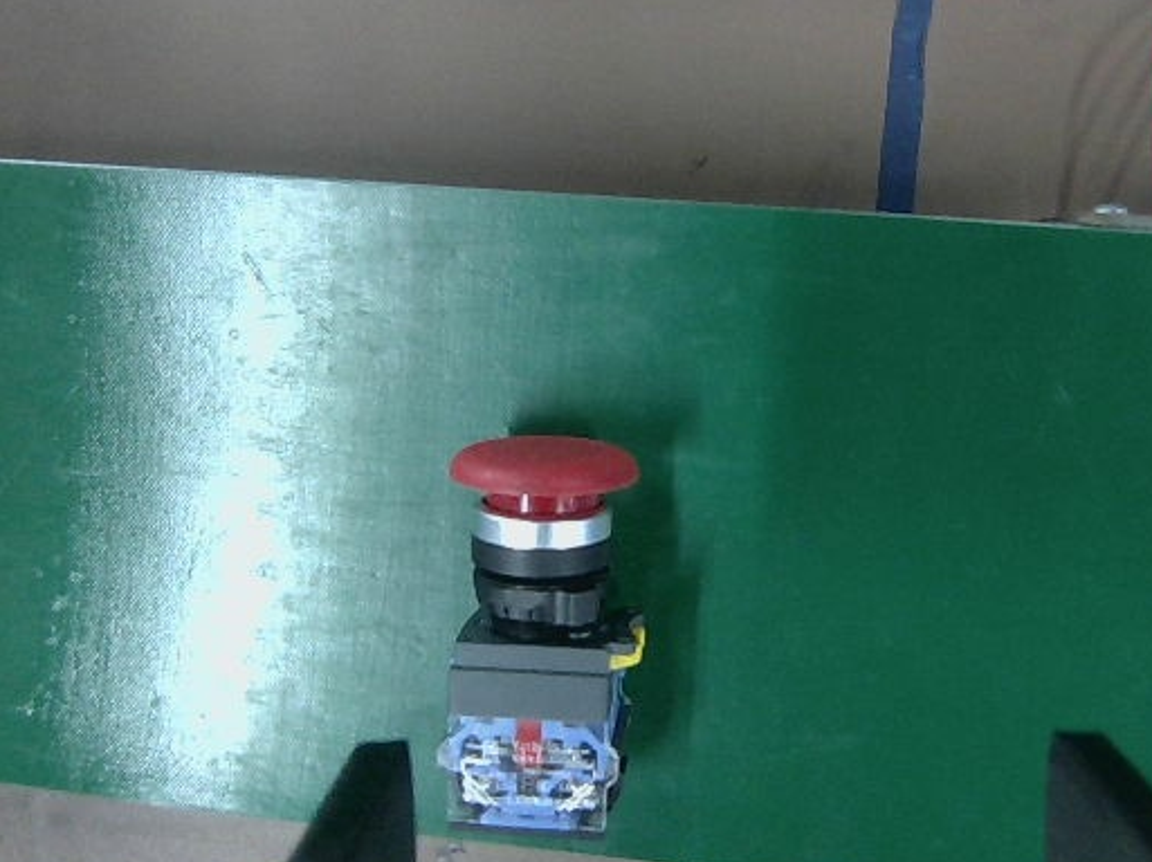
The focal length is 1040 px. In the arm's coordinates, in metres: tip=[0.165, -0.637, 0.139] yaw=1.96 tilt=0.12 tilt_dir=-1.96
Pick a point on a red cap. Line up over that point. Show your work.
Red cap: at (524, 474)
Spot straight below the gripper: (729, 631)
Offset right in the image ~ -0.041 m
Offset up in the image ~ 0.039 m
Image right, in the arm's axes = (cos(yaw), sin(yaw)) = (cos(1.96), sin(1.96)) = (-0.379, 0.925)
Image up, in the arm's axes = (-sin(yaw), cos(yaw)) = (-0.925, -0.379)
Move = offset right * image right + offset up * image up = -0.041 * (-0.379, 0.925) + 0.039 * (-0.925, -0.379) = (-0.021, -0.053) m
Target = tip + move = (0.165, -0.637) + (-0.021, -0.053) = (0.144, -0.690) m
Length of the move = sqrt((-0.021)**2 + (-0.053)**2) = 0.057 m
Lined up to begin with (within 0.02 m)? 0.057 >= 0.02, so no
